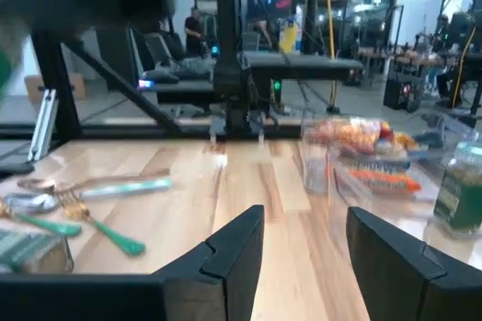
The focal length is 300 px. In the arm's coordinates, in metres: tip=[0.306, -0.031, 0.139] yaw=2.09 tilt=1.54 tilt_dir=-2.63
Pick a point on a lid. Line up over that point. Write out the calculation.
Lid: pixel (476, 154)
Going straight down, the gripper lands: below the image
Gap right in the image ≈ 0.194 m
Gap up in the image ≈ 0.198 m
Image right, in the arm's axes = (cos(yaw), sin(yaw)) = (cos(2.09), sin(2.09)) = (-0.496, 0.868)
Image up, in the arm's axes = (-sin(yaw), cos(yaw)) = (-0.868, -0.496)
Move = gap right × image right + gap up × image up = 0.194 × (-0.496, 0.868) + 0.198 × (-0.868, -0.496) = (-0.268, 0.070) m
Target = tip + move = (0.306, -0.031) + (-0.268, 0.070) = (0.038, 0.039) m
Length of the move = √((-0.268)² + 0.070²) = 0.277 m
Lined up before moving (within 0.02 m)? 0.277 ≥ 0.02, so no
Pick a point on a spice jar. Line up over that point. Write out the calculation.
Spice jar: pixel (470, 177)
Going straight down, the gripper lands: below the image
Gap right in the image ≈ 0.189 m
Gap up in the image ≈ 0.188 m
Image right, in the arm's axes = (cos(yaw), sin(yaw)) = (cos(2.09), sin(2.09)) = (-0.496, 0.868)
Image up, in the arm's axes = (-sin(yaw), cos(yaw)) = (-0.868, -0.496)
Move = gap right × image right + gap up × image up = 0.189 × (-0.496, 0.868) + 0.188 × (-0.868, -0.496) = (-0.257, 0.071) m
Target = tip + move = (0.306, -0.031) + (-0.257, 0.071) = (0.049, 0.040) m
Length of the move = √((-0.257)² + 0.071²) = 0.267 m
Lined up before moving (within 0.02 m)? 0.267 ≥ 0.02, so no
